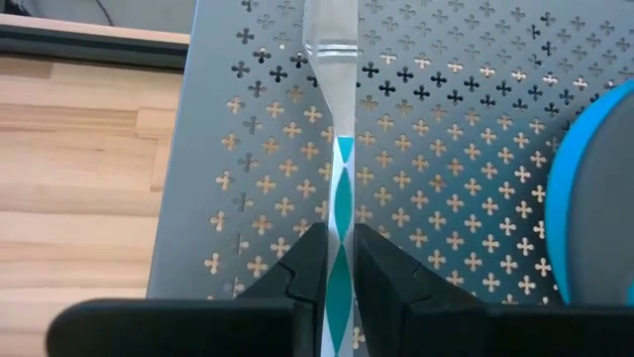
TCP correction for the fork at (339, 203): left 0.00 m; up 0.01 m
